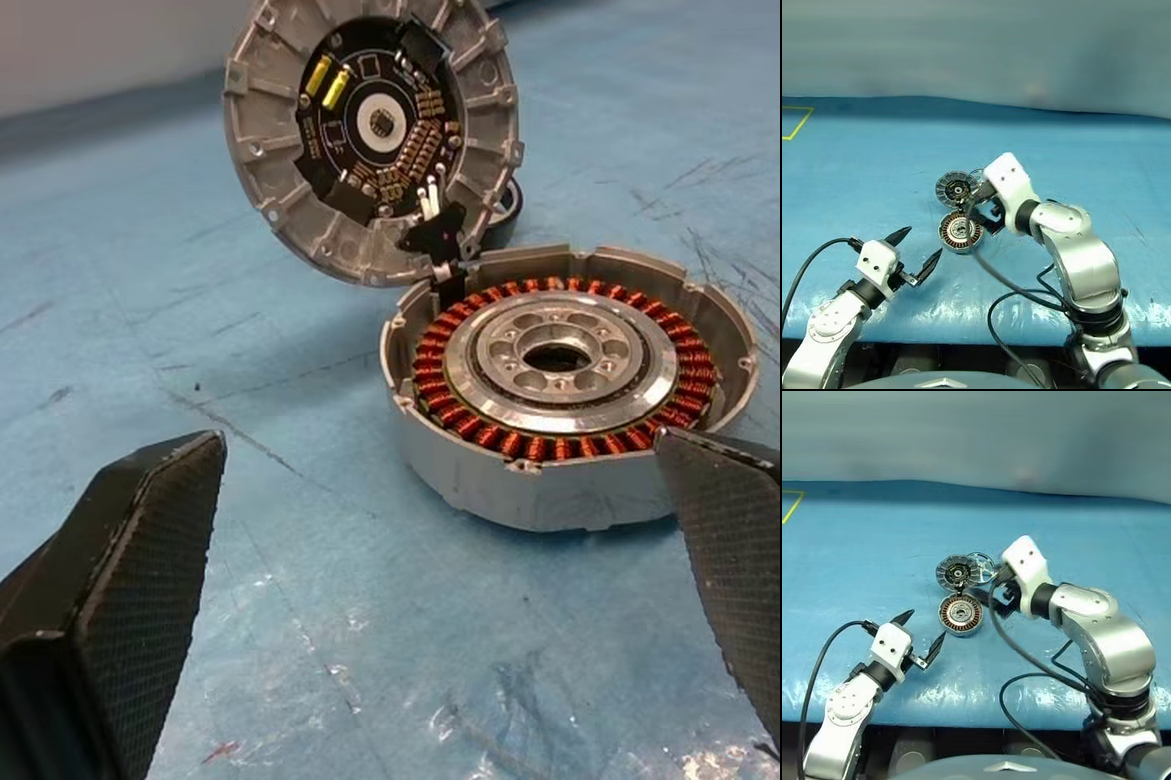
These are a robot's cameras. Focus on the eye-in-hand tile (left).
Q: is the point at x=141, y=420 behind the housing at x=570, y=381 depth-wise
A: Yes.
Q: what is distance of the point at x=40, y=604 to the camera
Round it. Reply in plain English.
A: The camera is 6 centimeters from the point at x=40, y=604.
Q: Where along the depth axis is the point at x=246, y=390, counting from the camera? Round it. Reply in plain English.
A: 22 centimeters or so.
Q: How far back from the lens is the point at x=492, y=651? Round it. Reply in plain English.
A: 14 centimeters, roughly.
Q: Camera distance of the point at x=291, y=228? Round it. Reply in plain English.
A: The depth is 18 centimeters.
